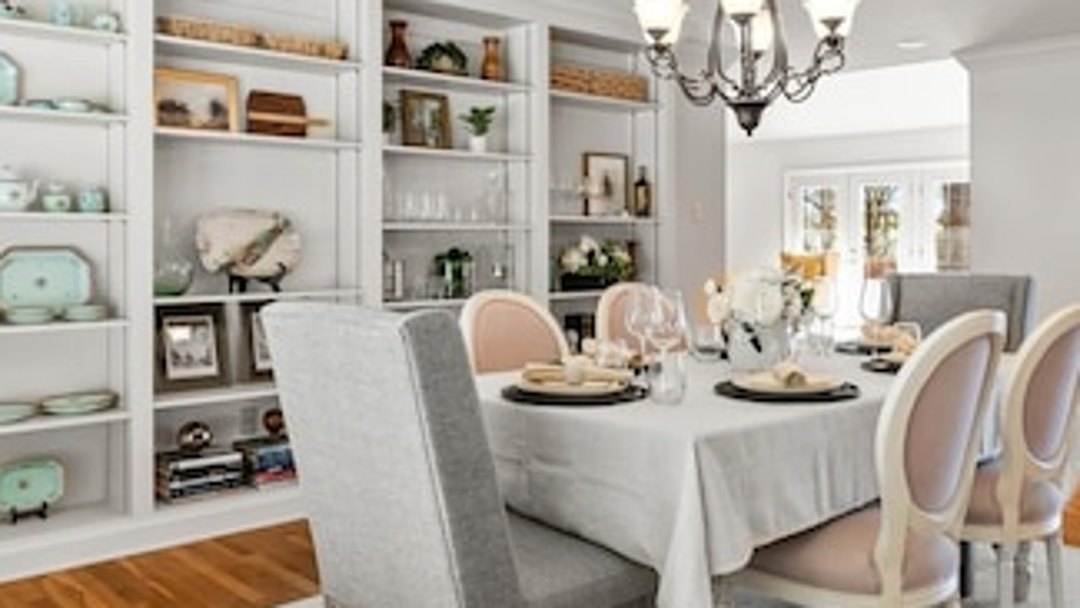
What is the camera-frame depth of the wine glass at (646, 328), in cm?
275.7
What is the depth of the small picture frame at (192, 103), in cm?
403.9
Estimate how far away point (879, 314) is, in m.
3.215
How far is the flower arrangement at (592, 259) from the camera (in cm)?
519.1
